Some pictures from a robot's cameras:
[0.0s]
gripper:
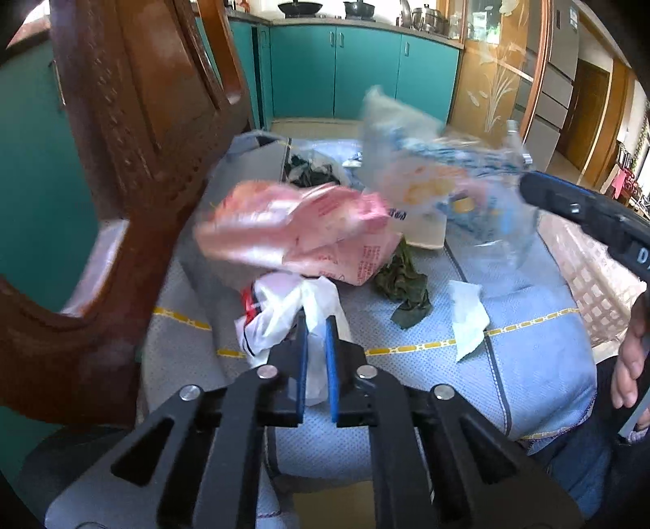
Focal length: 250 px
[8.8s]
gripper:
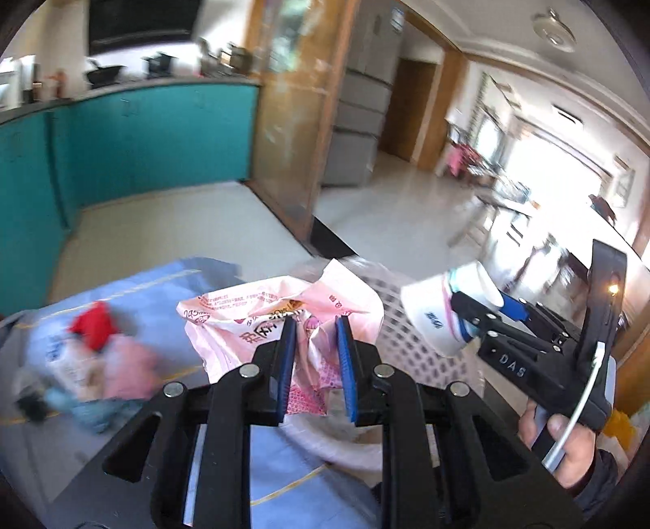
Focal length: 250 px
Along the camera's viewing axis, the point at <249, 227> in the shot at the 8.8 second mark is 1323 mm out.
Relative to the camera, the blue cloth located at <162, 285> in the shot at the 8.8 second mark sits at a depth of 314 mm.
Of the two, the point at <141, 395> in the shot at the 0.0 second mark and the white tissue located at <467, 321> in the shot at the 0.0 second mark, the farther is the white tissue located at <467, 321> in the shot at the 0.0 second mark.
